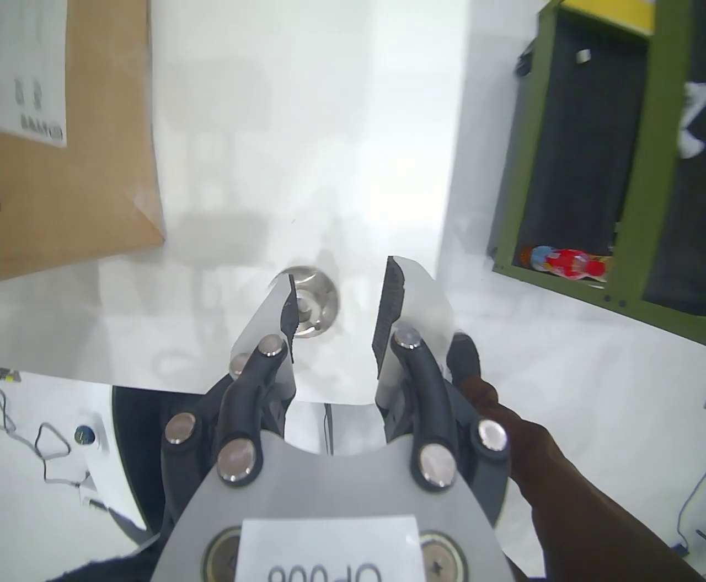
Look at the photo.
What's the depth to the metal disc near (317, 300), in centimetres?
20.0
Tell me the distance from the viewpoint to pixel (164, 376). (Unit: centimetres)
22.6
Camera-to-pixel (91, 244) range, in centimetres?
13.8
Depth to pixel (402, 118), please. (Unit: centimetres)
17.7
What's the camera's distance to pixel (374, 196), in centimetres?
19.0
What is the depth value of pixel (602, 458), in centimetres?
101.3
